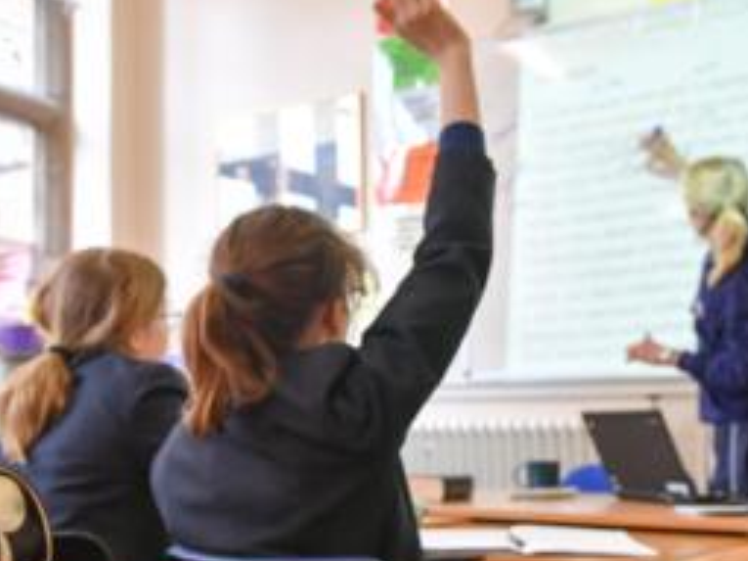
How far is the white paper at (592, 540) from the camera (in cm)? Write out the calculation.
Edge pixels: (512, 540), (644, 543)
Real size ≈ 20.5 cm
Size in the image = √((644 - 512)² + (543 - 540)²) = 132 px
Focal length ≈ 1180 px
Depth = focal length · real size / size in the image = 1180 · 20.5 / 132 = 183.3 cm
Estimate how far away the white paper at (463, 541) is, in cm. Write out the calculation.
Edge pixels: (421, 546), (516, 543)
Real size ≈ 15.1 cm
Size in the image = √((516 - 421)² + (546 - 543)²) = 95 px
Depth = focal length · real size / size in the image = 1180 · 15.1 / 95 = 187.6 cm
